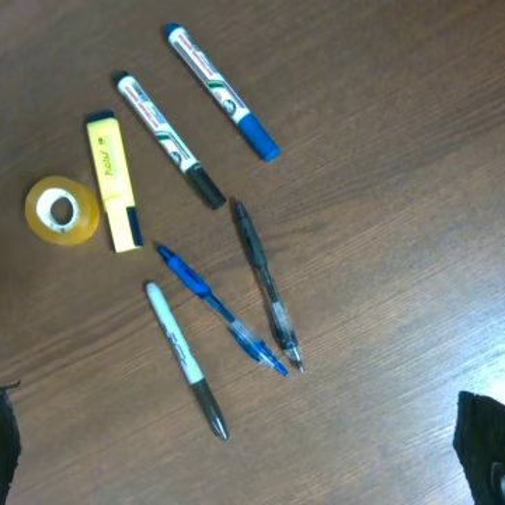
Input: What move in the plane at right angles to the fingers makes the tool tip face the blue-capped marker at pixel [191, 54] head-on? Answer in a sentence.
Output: Slide 4.3 cm to the left and 6.4 cm up.
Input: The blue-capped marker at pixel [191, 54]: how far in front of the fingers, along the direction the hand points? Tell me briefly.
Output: 32.9 cm along the approach axis.
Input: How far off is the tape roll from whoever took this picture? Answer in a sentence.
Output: I'd say 36.7 cm.
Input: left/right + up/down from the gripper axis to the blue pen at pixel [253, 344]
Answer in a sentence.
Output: In the gripper's frame, pointing the fingers straight at the blue pen at pixel [253, 344] calls for a shift of 0.8 cm to the right and 14.4 cm down.
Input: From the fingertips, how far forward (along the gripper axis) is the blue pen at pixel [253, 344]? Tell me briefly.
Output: 22.4 cm along the approach axis.
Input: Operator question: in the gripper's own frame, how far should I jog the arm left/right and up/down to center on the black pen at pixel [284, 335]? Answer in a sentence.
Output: The alignment correction needed for the black pen at pixel [284, 335] in the gripper frame is 3.2 cm to the right and 13.8 cm down.
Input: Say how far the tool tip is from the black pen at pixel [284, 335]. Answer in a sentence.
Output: The fingertips are 26.7 cm from the black pen at pixel [284, 335].
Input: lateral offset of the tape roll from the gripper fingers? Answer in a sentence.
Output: I'd say 15.1 cm to the left.
